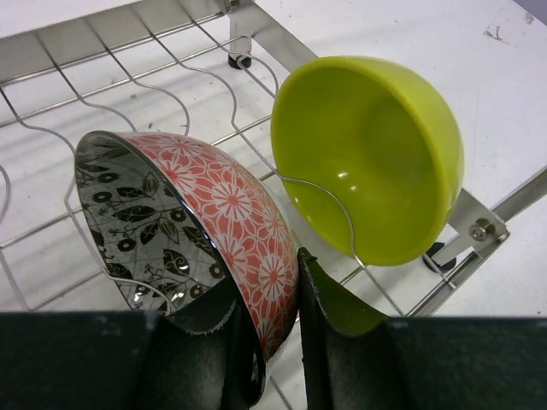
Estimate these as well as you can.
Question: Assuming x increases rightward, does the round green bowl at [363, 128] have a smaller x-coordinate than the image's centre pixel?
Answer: No

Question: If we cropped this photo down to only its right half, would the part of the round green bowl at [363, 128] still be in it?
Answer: Yes

